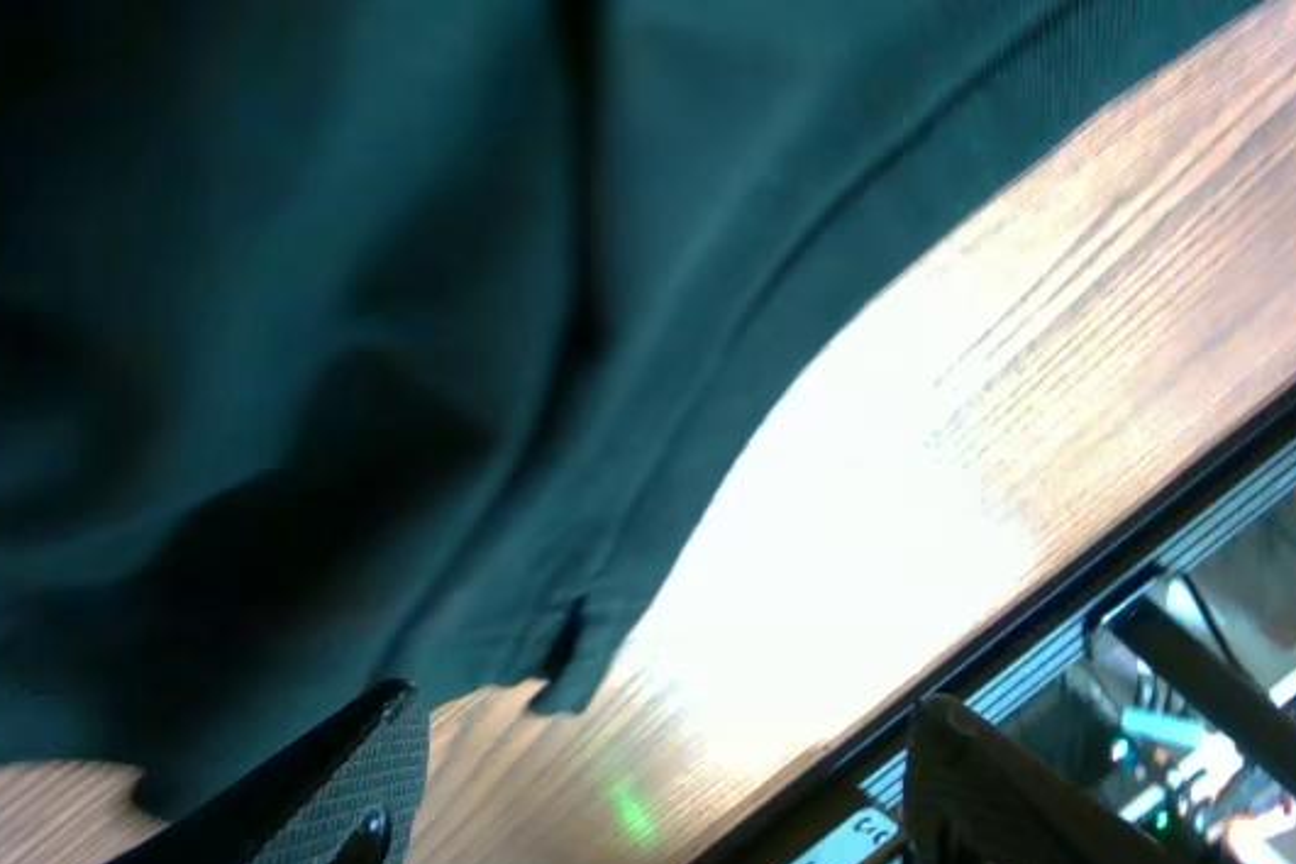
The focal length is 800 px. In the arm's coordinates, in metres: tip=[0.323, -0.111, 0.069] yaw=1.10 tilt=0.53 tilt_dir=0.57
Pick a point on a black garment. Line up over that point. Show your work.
Black garment: pixel (384, 272)
Where the gripper would land: (505, 425)
Gap right in the picture: about -0.012 m
Gap up in the picture: about 0.024 m
Picture right, in the arm's axes = (cos(yaw), sin(yaw)) = (cos(1.10), sin(1.10)) = (0.454, 0.891)
Picture up, in the arm's axes = (-sin(yaw), cos(yaw)) = (-0.891, 0.454)
Move = gap right * picture right + gap up * picture up = -0.012 * (0.454, 0.891) + 0.024 * (-0.891, 0.454) = (-0.027, 0.000) m
New position = tip + move = (0.323, -0.111) + (-0.027, 0.000) = (0.296, -0.111) m
Distance to move = sqrt((-0.027)^2 + 0.000^2) = 0.027 m
Lined up before the move (within 0.02 m)? 0.027 >= 0.02, so no
